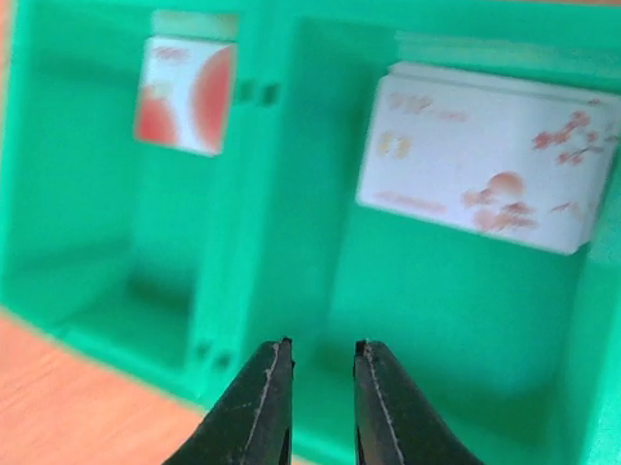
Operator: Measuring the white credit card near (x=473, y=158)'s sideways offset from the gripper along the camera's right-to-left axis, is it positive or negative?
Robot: negative
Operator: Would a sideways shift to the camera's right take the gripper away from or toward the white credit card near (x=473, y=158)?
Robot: toward
